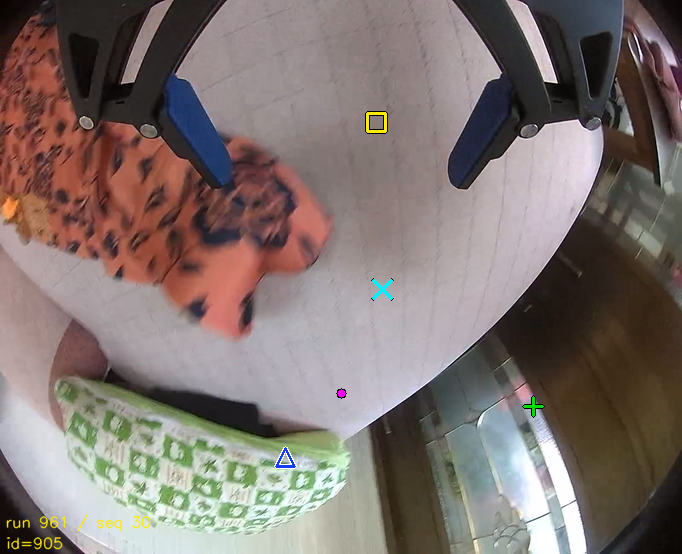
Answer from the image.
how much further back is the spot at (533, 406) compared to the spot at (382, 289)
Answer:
Roughly 267 mm.
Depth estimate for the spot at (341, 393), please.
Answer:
Roughly 294 mm.
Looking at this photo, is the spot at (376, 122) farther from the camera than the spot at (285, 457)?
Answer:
No.
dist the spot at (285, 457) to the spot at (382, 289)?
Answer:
Roughly 290 mm.
